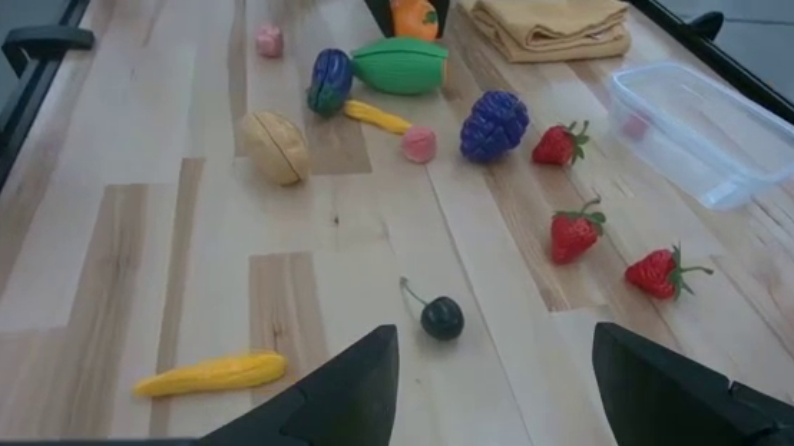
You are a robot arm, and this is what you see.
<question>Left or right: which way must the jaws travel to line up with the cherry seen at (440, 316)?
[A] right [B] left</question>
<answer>[B]</answer>
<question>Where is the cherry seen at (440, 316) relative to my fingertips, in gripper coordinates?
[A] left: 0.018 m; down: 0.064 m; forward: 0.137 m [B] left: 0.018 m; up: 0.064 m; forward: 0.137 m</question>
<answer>[A]</answer>
